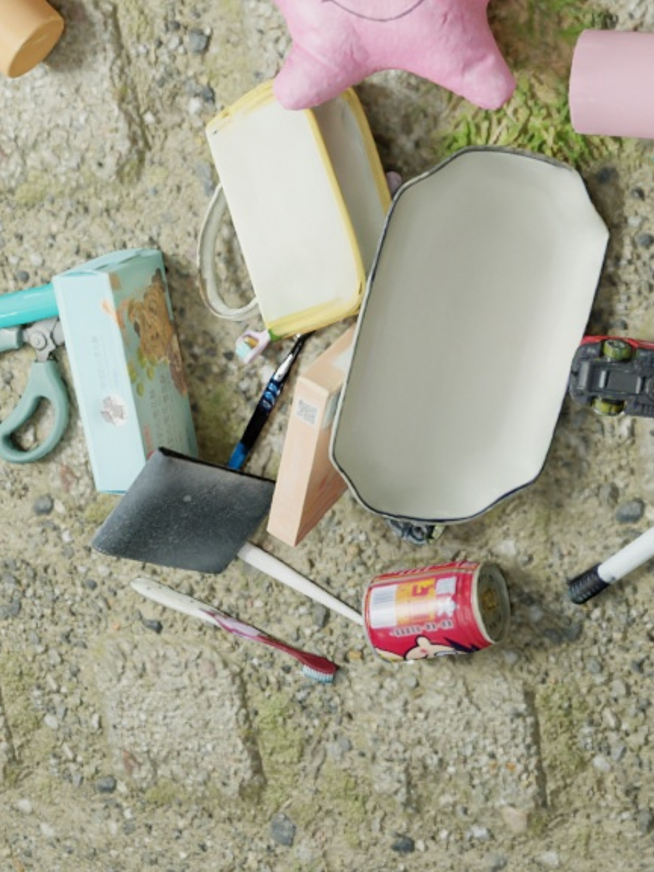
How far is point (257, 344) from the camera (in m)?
0.989
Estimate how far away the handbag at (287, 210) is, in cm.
97.0
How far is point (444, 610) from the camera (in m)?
0.990
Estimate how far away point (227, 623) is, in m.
1.115
